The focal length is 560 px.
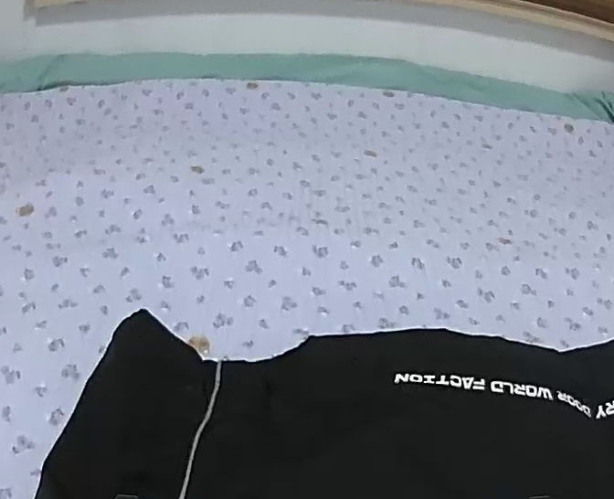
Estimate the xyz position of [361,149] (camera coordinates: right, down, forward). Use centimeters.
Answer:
(8.0, -15.2, 83.9)

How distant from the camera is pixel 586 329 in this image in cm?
50.7

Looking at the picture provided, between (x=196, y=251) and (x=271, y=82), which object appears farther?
(x=271, y=82)

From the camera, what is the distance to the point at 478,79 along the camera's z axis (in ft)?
3.481

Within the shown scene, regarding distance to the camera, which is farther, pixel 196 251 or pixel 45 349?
pixel 196 251

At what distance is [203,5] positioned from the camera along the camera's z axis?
1.010 meters

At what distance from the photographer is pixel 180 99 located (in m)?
0.933

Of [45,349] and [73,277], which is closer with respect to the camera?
[45,349]

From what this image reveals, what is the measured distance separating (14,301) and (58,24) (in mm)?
763

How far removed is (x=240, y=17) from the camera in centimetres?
102.2

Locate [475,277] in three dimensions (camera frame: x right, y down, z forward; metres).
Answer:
(0.176, 0.026, 0.572)

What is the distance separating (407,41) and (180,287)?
0.750 meters

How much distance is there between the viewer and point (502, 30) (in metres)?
1.022

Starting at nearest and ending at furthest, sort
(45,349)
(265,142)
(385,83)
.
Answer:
(45,349) → (265,142) → (385,83)

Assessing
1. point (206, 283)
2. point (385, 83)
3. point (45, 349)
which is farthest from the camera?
point (385, 83)

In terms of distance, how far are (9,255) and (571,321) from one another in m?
0.591

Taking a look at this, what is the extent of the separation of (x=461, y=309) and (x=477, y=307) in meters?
0.018

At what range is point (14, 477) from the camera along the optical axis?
324mm

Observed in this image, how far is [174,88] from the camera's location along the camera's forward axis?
3.158 ft

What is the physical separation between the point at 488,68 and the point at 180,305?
0.849 m

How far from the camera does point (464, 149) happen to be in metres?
0.868

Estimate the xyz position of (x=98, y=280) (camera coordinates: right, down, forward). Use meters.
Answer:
(-0.205, 0.025, 0.528)

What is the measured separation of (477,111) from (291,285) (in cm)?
61.8
